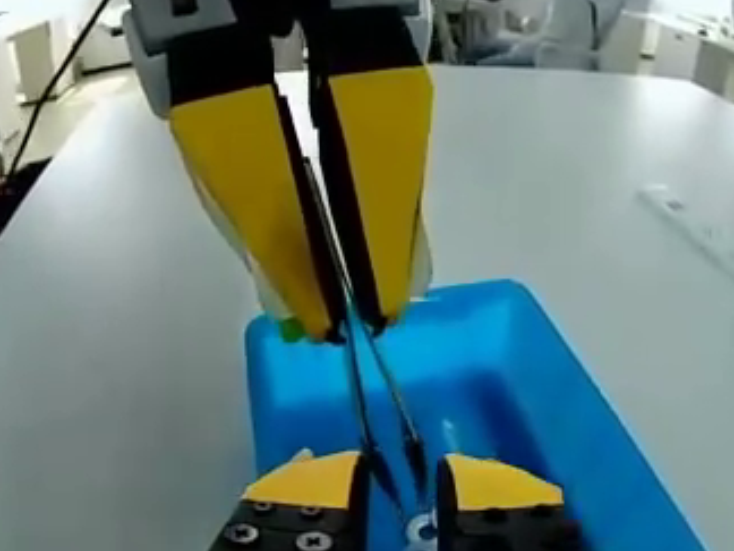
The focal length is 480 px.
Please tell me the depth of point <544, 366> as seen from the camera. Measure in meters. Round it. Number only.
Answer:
0.19
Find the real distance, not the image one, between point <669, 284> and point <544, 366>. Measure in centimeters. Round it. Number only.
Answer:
17
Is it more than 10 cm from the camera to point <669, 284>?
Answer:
Yes.
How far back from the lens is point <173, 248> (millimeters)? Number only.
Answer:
318
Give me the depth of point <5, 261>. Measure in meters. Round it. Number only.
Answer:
0.30
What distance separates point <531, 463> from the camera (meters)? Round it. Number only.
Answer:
0.19
